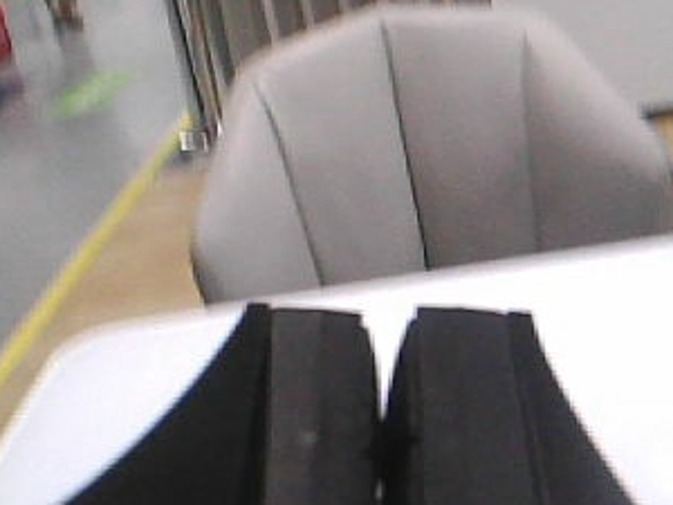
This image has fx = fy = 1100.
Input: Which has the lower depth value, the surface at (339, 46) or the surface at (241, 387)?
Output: The surface at (241, 387), it seems.
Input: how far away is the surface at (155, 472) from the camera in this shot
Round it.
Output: It's roughly 0.09 meters from the lens.
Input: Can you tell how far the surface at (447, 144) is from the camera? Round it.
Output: I'd say 1.19 meters.
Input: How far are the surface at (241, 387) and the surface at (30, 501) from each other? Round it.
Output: 0.67 meters or so.
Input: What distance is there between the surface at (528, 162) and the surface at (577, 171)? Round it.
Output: Roughly 0.06 meters.
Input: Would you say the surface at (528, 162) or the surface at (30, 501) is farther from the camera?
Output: The surface at (528, 162), by depth.
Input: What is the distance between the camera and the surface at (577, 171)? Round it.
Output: Somewhere near 1.12 meters.
